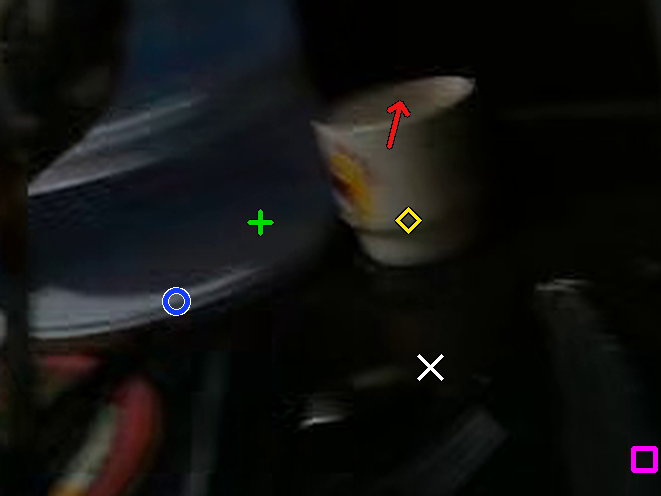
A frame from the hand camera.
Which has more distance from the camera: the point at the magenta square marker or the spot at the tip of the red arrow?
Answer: The spot at the tip of the red arrow.
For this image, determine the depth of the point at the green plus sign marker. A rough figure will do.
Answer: 57 cm.
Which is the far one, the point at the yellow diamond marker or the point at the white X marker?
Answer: The point at the yellow diamond marker.
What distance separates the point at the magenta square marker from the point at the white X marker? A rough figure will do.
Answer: 36 cm.
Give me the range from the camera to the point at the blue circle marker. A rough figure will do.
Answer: 55 cm.
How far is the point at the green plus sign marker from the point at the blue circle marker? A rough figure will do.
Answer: 6 cm.
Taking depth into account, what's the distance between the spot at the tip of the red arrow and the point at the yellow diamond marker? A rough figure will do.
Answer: 7 cm.
